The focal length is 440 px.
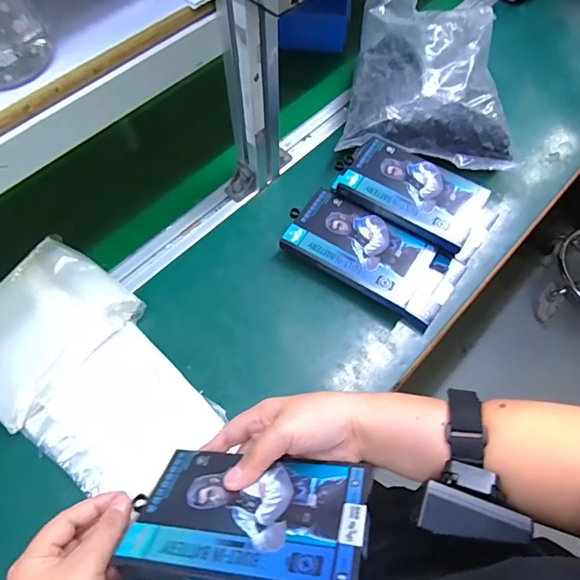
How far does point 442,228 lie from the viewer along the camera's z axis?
0.518 metres

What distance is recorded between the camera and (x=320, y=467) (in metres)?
0.332

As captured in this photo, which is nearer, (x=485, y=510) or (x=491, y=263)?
(x=485, y=510)

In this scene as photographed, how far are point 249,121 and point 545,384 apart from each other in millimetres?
1262

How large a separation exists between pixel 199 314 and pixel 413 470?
295 mm

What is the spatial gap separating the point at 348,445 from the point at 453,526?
3.54 inches

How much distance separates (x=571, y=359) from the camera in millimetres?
1313

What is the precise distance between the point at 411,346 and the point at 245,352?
190 mm

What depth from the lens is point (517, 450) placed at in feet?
0.945

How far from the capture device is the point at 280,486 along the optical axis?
0.323 m

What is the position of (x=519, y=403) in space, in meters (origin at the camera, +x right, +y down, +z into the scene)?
(0.163, 0.081, 0.305)

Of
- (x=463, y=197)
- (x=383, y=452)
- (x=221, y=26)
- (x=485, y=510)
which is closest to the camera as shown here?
(x=485, y=510)

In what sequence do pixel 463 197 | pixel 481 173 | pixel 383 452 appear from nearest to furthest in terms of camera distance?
pixel 383 452, pixel 463 197, pixel 481 173

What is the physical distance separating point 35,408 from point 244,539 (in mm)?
289

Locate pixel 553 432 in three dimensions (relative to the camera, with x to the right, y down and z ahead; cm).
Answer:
(17.6, 9.5, 28.6)

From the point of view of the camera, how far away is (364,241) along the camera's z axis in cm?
52.5

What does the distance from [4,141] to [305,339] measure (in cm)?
33.1

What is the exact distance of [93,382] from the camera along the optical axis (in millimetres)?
479

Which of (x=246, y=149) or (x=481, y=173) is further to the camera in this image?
(x=481, y=173)

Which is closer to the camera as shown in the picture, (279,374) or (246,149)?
(279,374)

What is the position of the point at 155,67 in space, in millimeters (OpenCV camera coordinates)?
(-124, -204, 413)

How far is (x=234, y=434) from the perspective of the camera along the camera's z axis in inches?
14.34

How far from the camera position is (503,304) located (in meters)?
1.332
